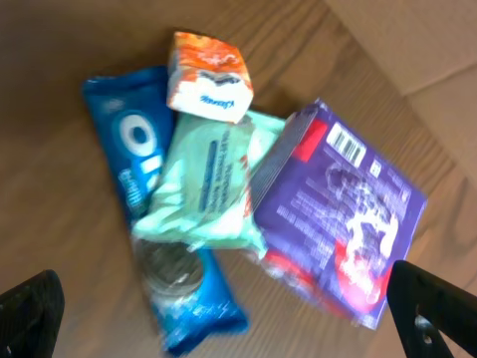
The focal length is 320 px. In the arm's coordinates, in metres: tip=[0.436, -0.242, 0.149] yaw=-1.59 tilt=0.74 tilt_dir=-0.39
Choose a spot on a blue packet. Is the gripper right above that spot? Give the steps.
Blue packet: at (126, 150)
Spot straight below the gripper: (158, 276)
Error right in the image ~ -0.027 m
Error up in the image ~ 0.083 m
Image right, in the arm's axes = (cos(yaw), sin(yaw)) = (cos(-1.59), sin(-1.59)) = (-0.019, -1.000)
Image up, in the arm's axes = (-sin(yaw), cos(yaw)) = (1.000, -0.019)
Move = error right * image right + error up * image up = -0.027 * (-0.019, -1.000) + 0.083 * (1.000, -0.019) = (0.084, 0.025) m
Goal = tip + move = (0.436, -0.242) + (0.084, 0.025) = (0.520, -0.217) m
Distance to move = sqrt(0.084**2 + 0.025**2) = 0.088 m
Lined up (within 0.02 m)? 0.088 >= 0.02, so no
